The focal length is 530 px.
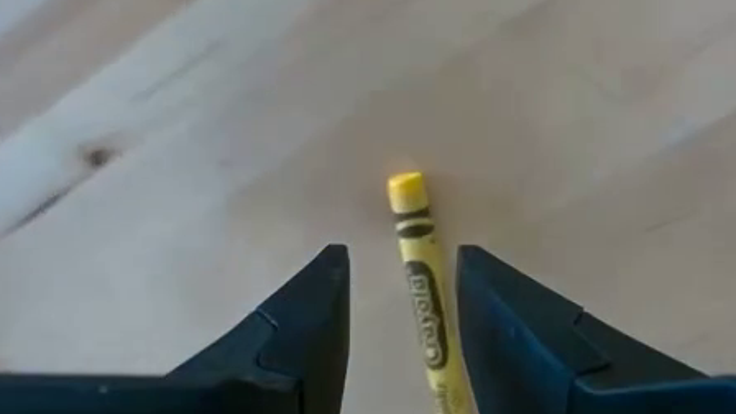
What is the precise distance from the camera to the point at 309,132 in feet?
0.422

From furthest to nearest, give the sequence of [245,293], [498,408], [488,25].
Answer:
[245,293] → [488,25] → [498,408]

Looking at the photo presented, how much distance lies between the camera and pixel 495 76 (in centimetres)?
12.2

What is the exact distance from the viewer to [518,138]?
0.410 ft

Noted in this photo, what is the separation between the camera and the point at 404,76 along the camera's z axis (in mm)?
123

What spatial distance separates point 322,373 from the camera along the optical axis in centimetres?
6.8

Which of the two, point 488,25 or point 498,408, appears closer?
point 498,408

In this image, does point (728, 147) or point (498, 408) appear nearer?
point (498, 408)

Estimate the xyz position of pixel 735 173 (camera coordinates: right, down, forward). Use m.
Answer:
(0.085, -0.008, 0.123)

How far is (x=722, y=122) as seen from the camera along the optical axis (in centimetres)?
12.0

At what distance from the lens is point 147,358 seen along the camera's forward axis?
150 millimetres

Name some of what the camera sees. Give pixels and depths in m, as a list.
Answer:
- yellow crayon (426,311): 0.134 m

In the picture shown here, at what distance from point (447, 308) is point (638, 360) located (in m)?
0.073

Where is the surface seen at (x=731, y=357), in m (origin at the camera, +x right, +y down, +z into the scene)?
(0.091, 0.037, 0.135)

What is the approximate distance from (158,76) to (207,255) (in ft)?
0.154

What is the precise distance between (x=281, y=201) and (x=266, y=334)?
69mm

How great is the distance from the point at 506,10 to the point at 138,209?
103mm

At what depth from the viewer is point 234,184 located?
0.134 m
